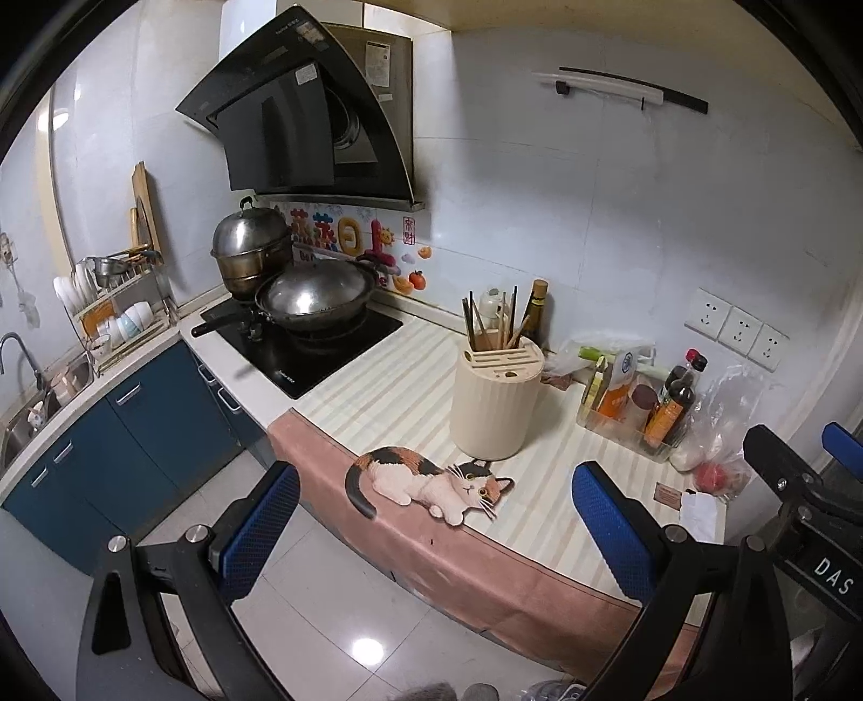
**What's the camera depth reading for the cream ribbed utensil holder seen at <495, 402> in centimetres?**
50.3

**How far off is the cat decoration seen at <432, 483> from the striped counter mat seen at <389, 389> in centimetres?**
26.2

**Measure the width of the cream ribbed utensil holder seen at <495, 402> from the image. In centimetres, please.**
13.8

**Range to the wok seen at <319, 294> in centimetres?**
77.5

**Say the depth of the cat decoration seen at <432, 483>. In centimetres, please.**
56.0

